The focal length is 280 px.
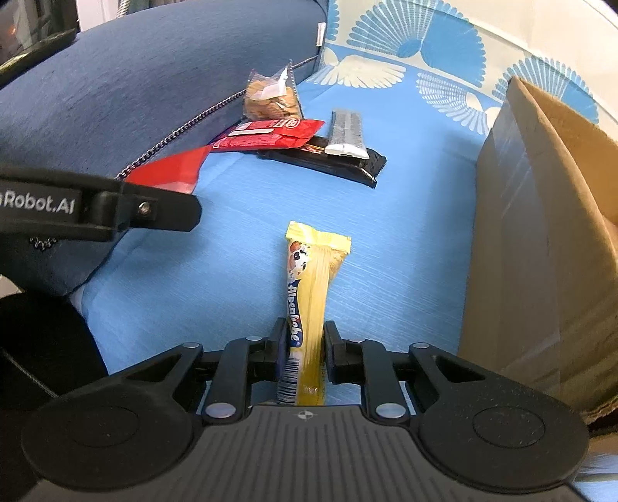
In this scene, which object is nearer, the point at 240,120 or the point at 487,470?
the point at 487,470

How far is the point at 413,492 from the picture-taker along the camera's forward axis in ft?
0.107

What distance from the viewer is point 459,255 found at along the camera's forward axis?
0.218 meters

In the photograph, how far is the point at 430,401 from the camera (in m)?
0.064

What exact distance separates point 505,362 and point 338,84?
0.468m

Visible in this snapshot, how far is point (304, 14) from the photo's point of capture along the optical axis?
1.196ft

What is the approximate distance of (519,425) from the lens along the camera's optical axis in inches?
1.61

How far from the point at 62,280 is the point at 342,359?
208mm

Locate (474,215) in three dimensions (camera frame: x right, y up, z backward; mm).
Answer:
(167, 42, -250)

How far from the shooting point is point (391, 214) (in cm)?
24.0

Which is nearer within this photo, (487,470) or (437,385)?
(487,470)

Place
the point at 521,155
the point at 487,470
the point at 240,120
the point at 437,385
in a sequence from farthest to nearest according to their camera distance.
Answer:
1. the point at 240,120
2. the point at 521,155
3. the point at 437,385
4. the point at 487,470

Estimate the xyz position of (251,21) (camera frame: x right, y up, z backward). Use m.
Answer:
(-0.069, 0.303, -0.272)

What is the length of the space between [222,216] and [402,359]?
18.5 centimetres

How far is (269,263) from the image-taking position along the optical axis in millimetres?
202

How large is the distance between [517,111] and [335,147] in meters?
0.176

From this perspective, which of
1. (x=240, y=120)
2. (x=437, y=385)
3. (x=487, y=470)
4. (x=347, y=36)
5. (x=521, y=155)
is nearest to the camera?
(x=487, y=470)

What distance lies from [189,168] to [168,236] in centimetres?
8.2

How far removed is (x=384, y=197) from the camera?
254mm

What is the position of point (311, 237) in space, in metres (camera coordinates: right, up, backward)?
(0.003, 0.010, -0.145)

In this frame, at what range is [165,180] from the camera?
151mm

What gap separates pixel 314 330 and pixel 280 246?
9.7cm

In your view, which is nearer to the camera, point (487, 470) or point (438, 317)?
point (487, 470)
